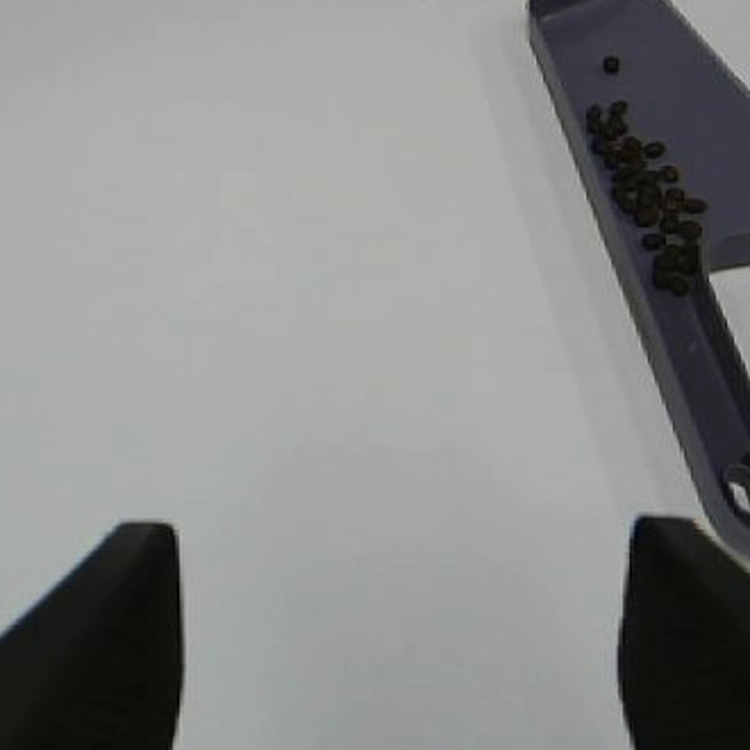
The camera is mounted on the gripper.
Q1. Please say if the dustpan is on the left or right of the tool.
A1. right

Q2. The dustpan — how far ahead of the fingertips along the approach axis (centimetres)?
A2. 39.9

